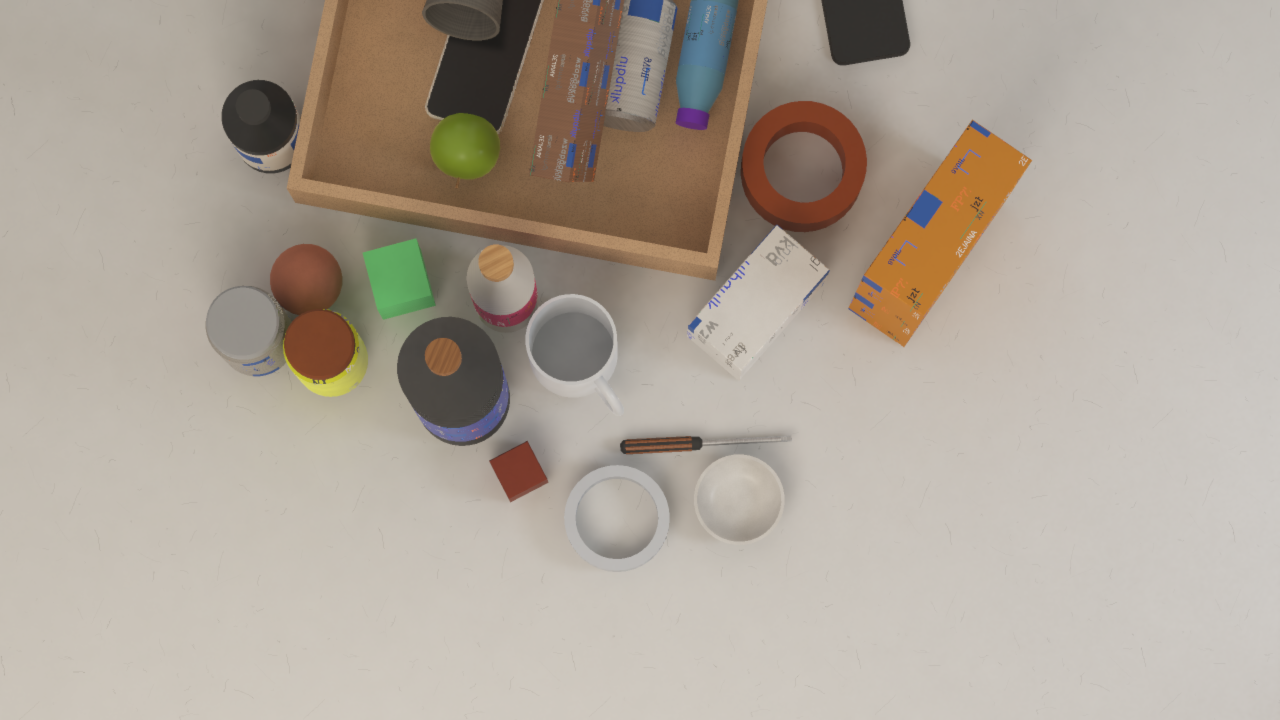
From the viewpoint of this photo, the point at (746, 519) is 2.92 m away.
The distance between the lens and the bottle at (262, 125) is 2.84 m.
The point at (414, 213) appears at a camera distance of 2.90 m.
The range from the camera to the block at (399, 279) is 2.89 m.
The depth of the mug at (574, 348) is 2.94 m.
